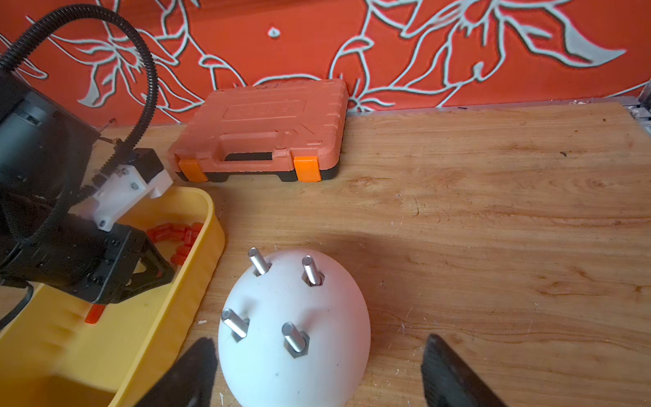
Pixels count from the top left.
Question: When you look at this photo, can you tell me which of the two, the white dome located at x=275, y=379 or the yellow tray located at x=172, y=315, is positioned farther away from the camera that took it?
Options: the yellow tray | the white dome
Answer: the yellow tray

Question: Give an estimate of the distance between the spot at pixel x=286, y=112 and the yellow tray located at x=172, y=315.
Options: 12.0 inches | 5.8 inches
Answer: 12.0 inches

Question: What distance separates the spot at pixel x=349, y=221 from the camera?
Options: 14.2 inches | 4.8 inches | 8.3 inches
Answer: 14.2 inches

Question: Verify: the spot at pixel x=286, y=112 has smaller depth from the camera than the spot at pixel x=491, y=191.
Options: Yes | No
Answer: No

